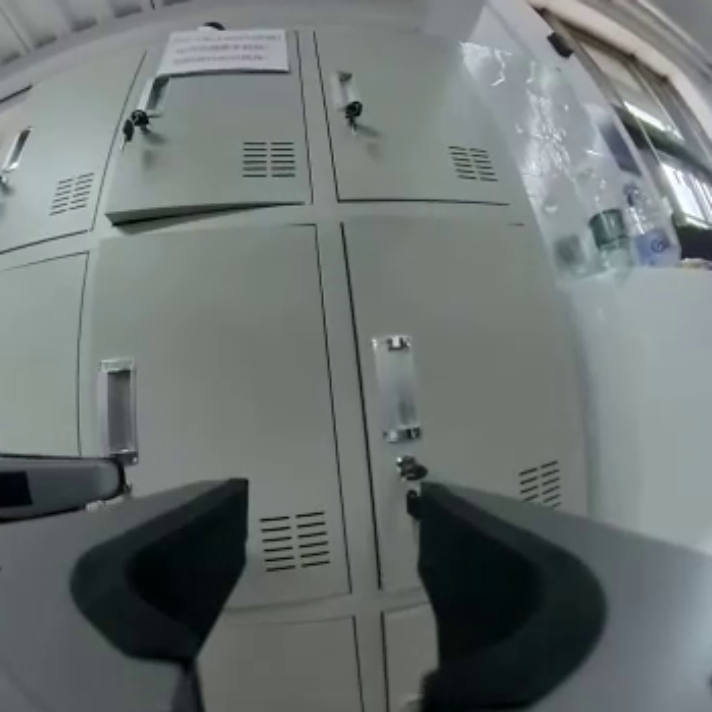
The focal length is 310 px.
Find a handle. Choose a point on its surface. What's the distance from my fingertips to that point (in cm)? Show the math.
Where the fingertips would meet: at (304, 476), depth ≈ 10.7 cm
Handle: at (393, 350), depth ≈ 32.2 cm
Ahead = object depth - fingertip depth = 32.2 - 10.7 = 21.5 cm
Right of the fingertips ≈ 8.2 cm
Down from the fingertips ≈ -3.3 cm
Total distance = √(ahead² + right² + down²) = √(21.5² + 8.2² + (-3.3)²) = 23.2 cm
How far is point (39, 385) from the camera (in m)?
0.289
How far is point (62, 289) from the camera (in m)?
0.316
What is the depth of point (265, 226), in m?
0.347
